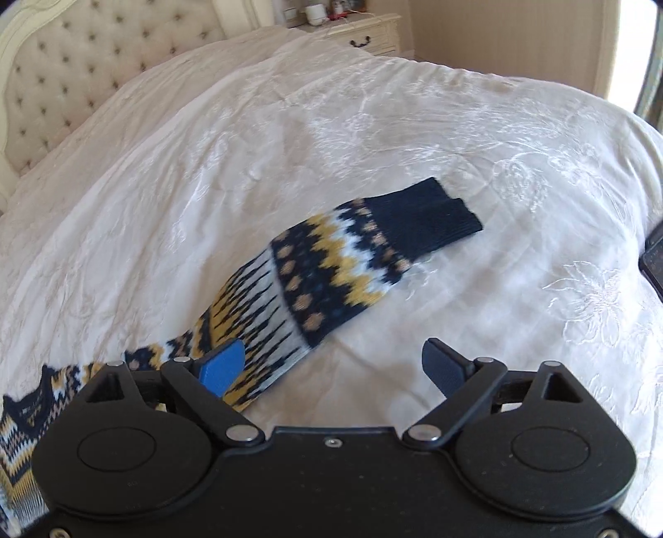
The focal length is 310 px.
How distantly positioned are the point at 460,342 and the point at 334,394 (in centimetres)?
7.3

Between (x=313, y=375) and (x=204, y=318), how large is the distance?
139 mm

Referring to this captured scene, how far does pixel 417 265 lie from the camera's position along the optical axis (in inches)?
7.29

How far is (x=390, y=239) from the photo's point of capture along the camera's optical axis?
0.649 ft

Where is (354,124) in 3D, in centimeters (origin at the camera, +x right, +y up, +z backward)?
(2.6, 20.9, -40.0)

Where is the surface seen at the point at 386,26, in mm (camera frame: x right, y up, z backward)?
(237, 1150, -1084)

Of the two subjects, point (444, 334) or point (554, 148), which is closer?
point (444, 334)

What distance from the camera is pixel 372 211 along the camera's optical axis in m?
0.216

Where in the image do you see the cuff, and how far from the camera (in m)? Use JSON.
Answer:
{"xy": [431, 217], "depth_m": 0.202}

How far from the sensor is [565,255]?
15.6 centimetres

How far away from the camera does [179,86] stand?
0.796m

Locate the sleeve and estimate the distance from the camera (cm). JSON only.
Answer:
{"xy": [315, 282], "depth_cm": 19.4}

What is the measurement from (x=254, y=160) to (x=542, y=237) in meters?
0.390

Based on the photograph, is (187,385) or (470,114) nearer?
(187,385)

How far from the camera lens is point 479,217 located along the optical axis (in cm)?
19.2

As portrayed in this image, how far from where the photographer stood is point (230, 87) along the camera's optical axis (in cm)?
66.3

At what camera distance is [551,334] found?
0.438 feet

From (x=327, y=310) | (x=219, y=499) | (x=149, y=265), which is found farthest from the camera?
(x=149, y=265)

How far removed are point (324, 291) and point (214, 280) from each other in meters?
0.184
